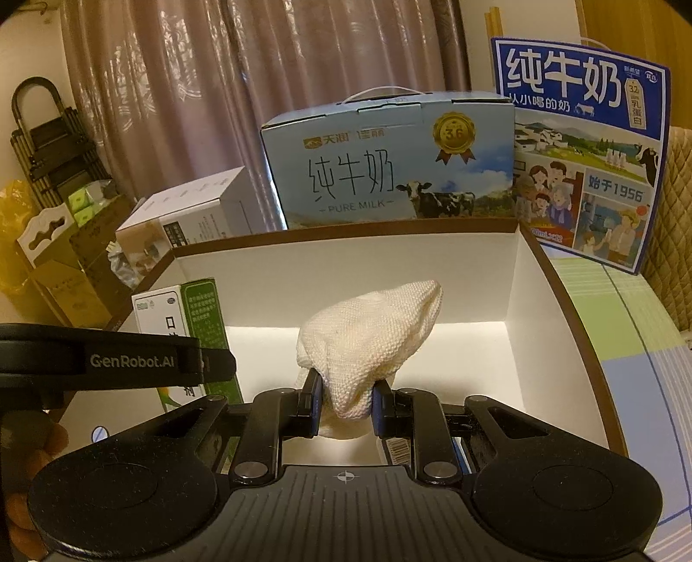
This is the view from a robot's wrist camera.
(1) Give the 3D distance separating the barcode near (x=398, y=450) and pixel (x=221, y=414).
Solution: ~13.7 cm
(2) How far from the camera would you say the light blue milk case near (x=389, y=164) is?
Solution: ~32.3 cm
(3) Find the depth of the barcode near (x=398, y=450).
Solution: ~18.3 cm
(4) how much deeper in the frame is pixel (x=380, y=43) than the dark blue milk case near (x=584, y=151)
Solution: ~63.1 cm
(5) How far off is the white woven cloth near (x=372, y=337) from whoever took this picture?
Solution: ~12.7 cm
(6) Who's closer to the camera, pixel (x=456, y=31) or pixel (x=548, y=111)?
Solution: pixel (x=548, y=111)
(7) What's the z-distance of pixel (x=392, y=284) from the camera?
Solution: ~29.4 cm
